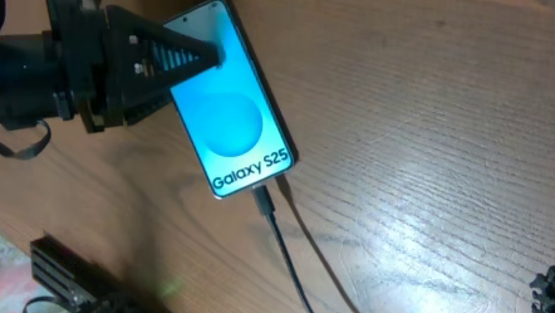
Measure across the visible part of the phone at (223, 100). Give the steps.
Actual size ≈ 14.5 cm
Endpoints: (186, 13), (259, 182)
Size in pixels = √((259 − 186)² + (182 − 13)²) = 184 px
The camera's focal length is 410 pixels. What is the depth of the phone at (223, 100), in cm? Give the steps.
Depth = focal length × actual size / size in pixels = 410 × 14.5 / 184 = 32.3 cm
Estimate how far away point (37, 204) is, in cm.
54.2
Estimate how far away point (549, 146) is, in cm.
23.3
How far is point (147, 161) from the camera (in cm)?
40.9
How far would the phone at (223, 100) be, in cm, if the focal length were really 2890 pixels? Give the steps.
Depth = focal length × actual size / size in pixels = 2890 × 14.5 / 184 = 227.7 cm
